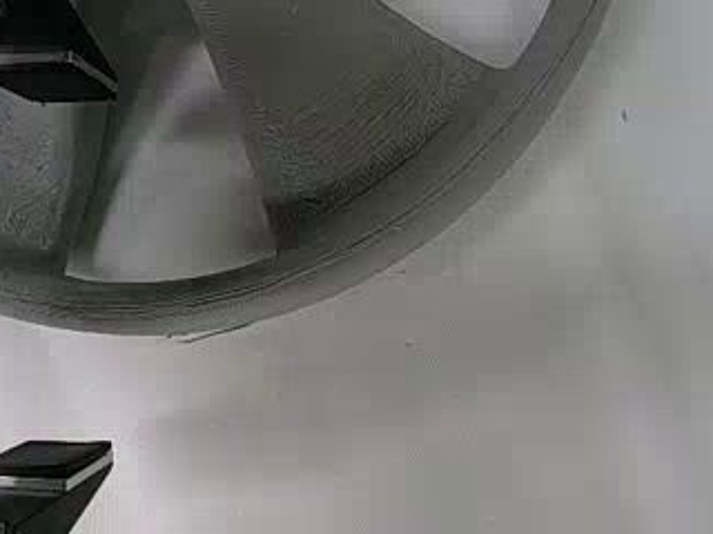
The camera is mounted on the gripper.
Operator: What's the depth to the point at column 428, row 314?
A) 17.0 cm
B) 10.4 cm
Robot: A
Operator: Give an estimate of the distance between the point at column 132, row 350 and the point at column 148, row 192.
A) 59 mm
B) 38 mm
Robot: A
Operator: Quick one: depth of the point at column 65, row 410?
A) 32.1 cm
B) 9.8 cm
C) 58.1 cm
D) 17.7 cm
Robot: D
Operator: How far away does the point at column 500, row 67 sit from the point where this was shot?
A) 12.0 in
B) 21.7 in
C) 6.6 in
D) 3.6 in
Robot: C
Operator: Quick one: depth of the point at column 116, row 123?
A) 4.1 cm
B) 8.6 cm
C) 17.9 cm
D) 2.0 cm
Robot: C
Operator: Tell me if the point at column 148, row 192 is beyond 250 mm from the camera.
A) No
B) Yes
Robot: A
